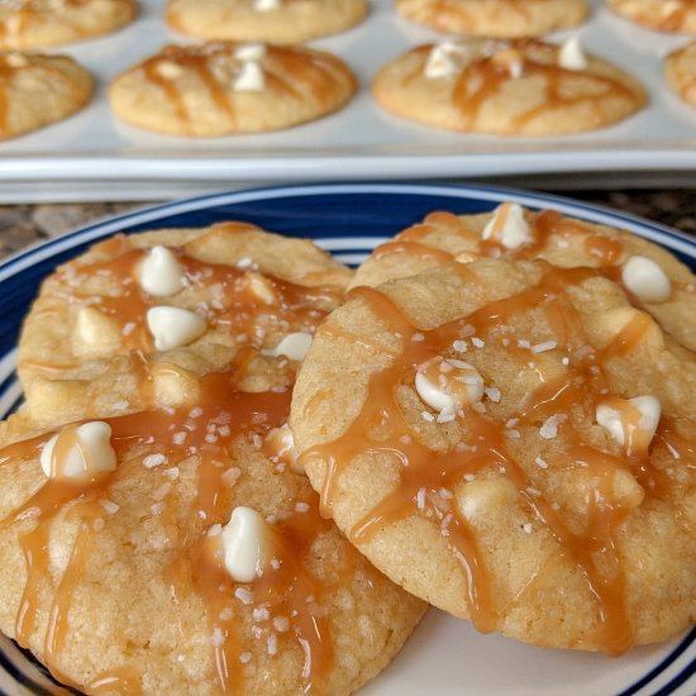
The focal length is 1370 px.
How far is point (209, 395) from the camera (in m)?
0.24
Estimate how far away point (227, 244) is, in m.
0.30
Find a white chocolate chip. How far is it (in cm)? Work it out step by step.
Pixel: (80, 452)
Endpoints: (41, 465), (110, 442)
Size in the image = sqrt((110 - 41)**2 + (465 - 442)**2) = 73 px
Actual size ~ 1.2 cm
Depth = focal length * actual size / size in the image = 1370 * 1.2 / 73 = 22.5 cm
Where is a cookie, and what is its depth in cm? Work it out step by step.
Pixel: (172, 305)
Endpoints: (20, 346), (344, 267)
Size in the image = sqrt((344 - 20)**2 + (346 - 267)**2) = 333 px
Actual size ~ 6.8 cm
Depth = focal length * actual size / size in the image = 1370 * 6.8 / 333 = 28.0 cm
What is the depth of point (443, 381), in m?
0.23
